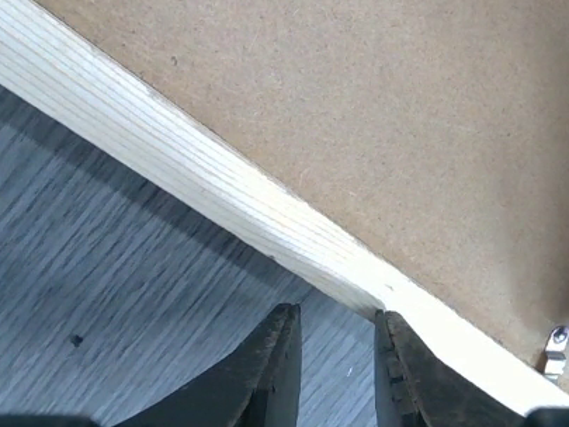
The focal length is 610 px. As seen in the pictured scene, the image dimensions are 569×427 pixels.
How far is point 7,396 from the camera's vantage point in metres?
0.146

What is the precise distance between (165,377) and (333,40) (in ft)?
0.305

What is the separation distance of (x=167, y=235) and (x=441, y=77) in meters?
0.076

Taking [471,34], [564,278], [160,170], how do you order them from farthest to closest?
[564,278] > [471,34] > [160,170]

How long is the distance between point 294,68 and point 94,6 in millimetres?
42

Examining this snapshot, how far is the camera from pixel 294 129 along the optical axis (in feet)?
0.457

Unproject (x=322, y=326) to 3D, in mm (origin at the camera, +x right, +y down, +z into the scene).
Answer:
(11, 32, 168)

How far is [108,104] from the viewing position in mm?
121

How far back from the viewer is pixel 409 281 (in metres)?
0.151

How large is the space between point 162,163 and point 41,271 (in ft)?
0.130

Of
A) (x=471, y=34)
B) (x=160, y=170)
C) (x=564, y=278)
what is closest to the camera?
(x=160, y=170)

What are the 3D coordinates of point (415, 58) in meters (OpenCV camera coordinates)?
(0.031, -0.037, 0.144)

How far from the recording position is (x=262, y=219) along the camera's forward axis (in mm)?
135

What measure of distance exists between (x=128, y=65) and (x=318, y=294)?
76 mm

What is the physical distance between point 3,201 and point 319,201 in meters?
0.068

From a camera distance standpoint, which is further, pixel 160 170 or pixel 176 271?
pixel 176 271

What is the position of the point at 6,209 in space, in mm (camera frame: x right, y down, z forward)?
(-58, -1, 134)

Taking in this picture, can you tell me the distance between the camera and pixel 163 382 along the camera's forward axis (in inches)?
6.20

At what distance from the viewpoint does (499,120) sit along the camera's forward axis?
0.156 m

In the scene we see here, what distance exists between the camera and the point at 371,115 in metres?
0.144

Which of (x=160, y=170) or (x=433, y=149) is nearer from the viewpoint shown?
(x=160, y=170)

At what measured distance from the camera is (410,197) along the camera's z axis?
15.4 centimetres
